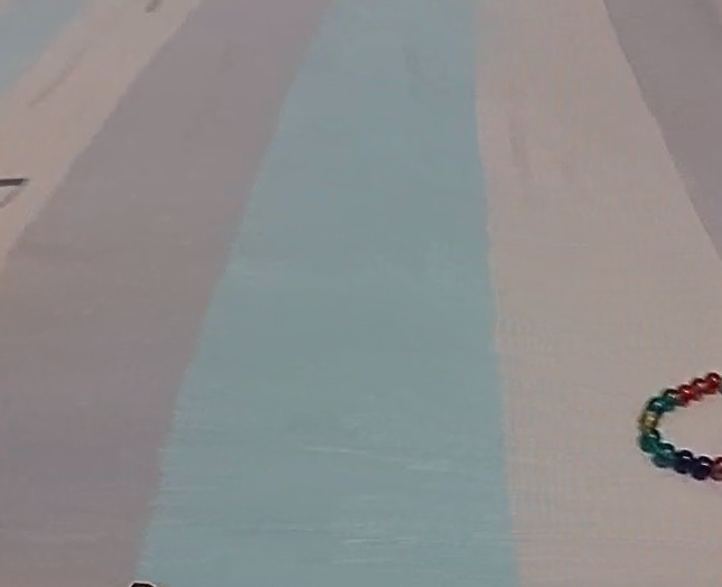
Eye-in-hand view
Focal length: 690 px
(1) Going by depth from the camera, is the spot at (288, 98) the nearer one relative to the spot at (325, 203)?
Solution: no
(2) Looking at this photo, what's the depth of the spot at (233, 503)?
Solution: 267 millimeters
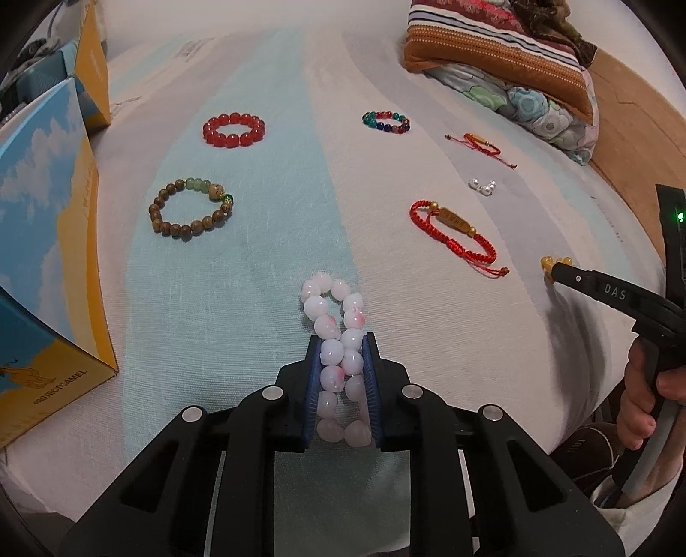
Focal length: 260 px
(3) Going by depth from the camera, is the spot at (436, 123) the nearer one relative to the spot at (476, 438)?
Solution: no
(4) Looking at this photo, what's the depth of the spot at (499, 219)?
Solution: 223 millimeters
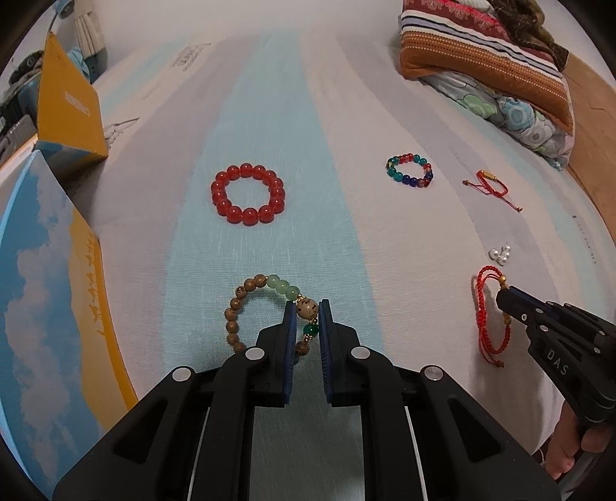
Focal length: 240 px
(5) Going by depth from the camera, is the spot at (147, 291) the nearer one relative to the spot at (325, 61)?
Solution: yes
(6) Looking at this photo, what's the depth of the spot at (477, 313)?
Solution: 161 millimeters
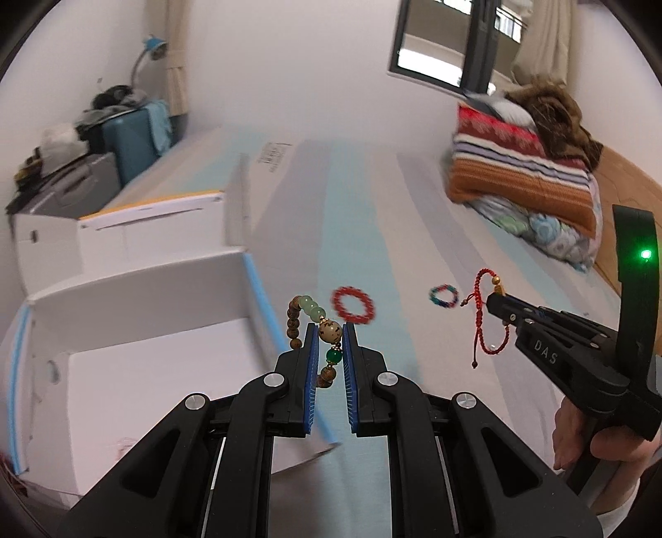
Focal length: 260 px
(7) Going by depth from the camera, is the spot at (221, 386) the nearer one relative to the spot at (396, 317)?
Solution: yes
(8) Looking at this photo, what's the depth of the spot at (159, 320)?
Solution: 282 millimeters
